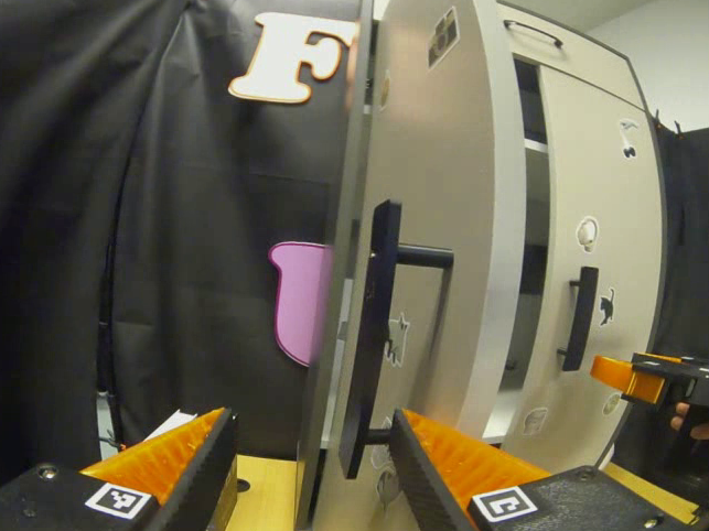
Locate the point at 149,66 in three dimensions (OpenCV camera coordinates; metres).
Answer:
(-0.413, -0.474, 0.529)

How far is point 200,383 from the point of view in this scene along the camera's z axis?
677mm

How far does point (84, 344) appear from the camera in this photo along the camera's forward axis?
0.483 m

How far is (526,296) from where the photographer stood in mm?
698

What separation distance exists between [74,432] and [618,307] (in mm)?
946

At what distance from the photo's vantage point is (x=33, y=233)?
0.361 m

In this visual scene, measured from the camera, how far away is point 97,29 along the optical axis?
339 millimetres

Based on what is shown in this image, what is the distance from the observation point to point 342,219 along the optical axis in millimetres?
348

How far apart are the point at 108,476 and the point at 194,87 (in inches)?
32.25

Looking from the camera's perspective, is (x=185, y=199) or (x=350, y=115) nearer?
(x=350, y=115)

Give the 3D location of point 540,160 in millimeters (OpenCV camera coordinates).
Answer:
(288, -178, 463)

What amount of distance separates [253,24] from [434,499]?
979 millimetres

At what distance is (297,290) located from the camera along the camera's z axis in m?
0.702

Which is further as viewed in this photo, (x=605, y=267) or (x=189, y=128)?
(x=189, y=128)

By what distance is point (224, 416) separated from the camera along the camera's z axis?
129 mm

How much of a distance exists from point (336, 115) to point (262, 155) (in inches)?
7.49

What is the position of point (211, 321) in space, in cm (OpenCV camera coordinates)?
(-29.3, 13.2, 67.6)

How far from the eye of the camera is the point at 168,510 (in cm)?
5.9

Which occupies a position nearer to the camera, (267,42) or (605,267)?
(605,267)

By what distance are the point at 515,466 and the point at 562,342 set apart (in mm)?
370

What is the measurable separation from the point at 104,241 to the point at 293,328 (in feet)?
1.387
